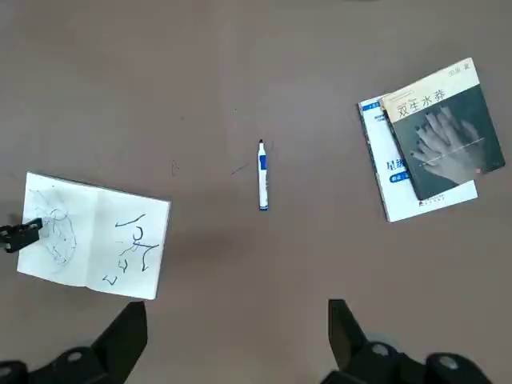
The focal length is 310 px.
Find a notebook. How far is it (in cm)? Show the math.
Position in the image: (120, 232)
Endpoints: (42, 227), (162, 251)
Span in pixels = √((162 − 42)² + (251 − 227)²) = 122 px
Actual span ≈ 24.8 cm
Distance = focal length × actual span / span in pixels = 310 × 24.8 / 122 = 63.0 cm
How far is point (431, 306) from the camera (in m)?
0.635
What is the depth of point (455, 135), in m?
0.560
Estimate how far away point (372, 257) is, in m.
0.624
